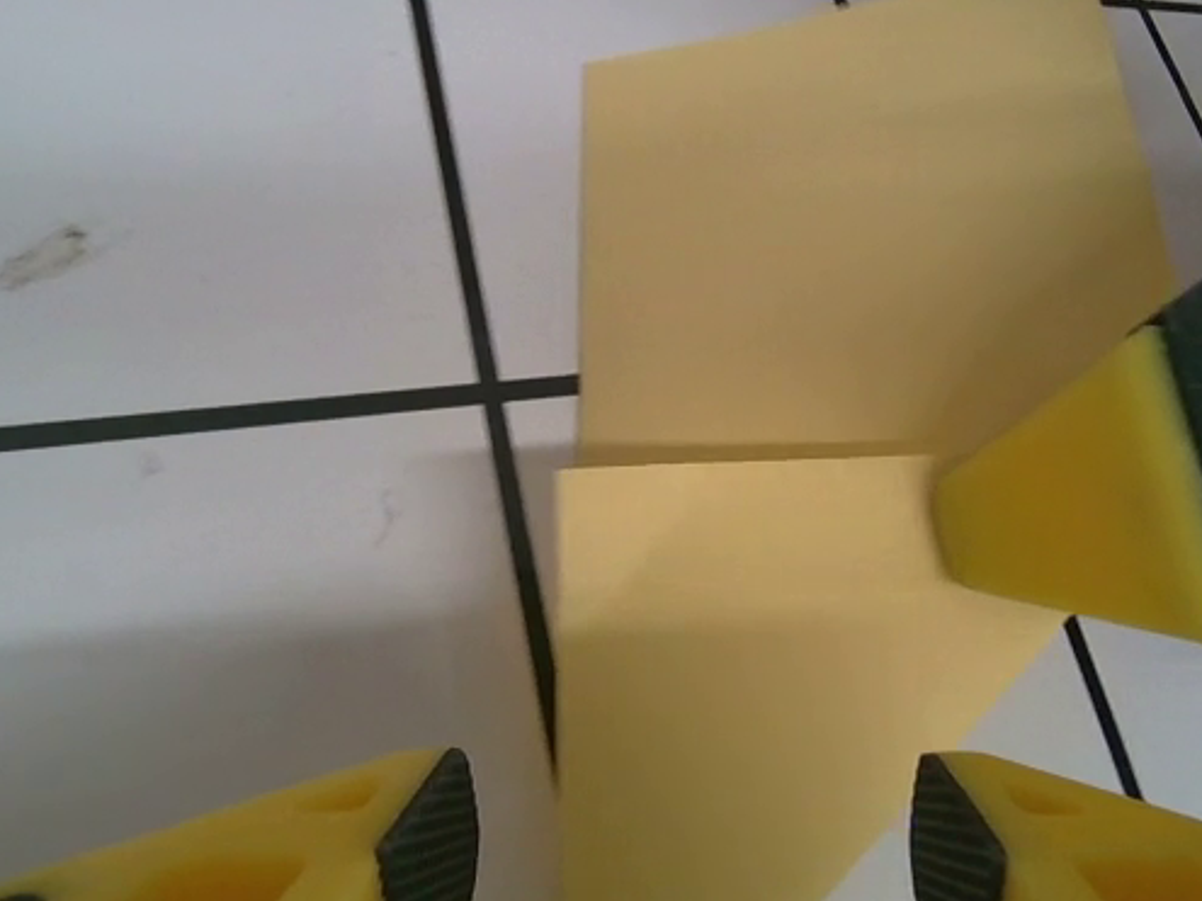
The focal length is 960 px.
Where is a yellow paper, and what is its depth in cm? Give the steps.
Location: (807, 720)
Edge pixels: (562, 743), (962, 736)
Span in the image = √((962 - 562)² + (743 - 736)²) = 400 px
Actual span ≈ 6.3 cm
Distance from the camera = focal length · actual span / span in the image = 960 · 6.3 / 400 = 15.1 cm
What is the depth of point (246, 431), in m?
0.15
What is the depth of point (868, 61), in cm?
21.7
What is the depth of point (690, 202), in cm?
19.1
